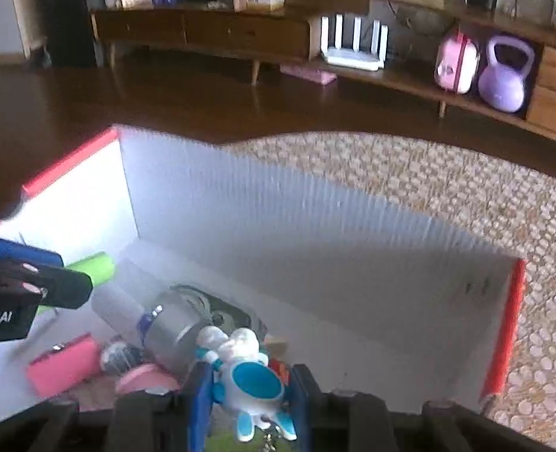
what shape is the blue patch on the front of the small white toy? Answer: It's roughly round, like an oval.
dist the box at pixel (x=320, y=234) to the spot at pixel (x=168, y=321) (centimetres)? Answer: About 10.3cm.
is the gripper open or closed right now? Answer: I can't tell for sure, since only parts of dark gripper-like pieces show at the left and bottom edges.
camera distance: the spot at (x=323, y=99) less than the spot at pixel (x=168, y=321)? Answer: No.
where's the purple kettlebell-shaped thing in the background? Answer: It's on the wooden shelf, next to a pink kettlebell-shaped item.
